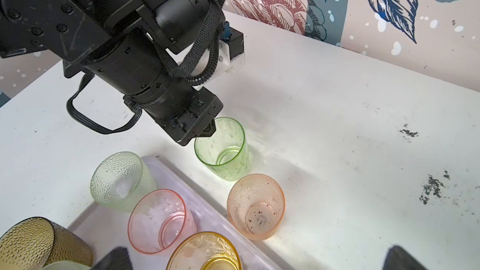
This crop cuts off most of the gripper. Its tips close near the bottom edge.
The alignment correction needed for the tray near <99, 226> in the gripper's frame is 24.4 cm to the left and 24.3 cm down.
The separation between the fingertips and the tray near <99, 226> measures 41.1 cm.
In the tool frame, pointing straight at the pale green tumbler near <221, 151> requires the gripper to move down.
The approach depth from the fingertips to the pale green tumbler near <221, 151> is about 29.2 cm.
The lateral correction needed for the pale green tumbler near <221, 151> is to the left.
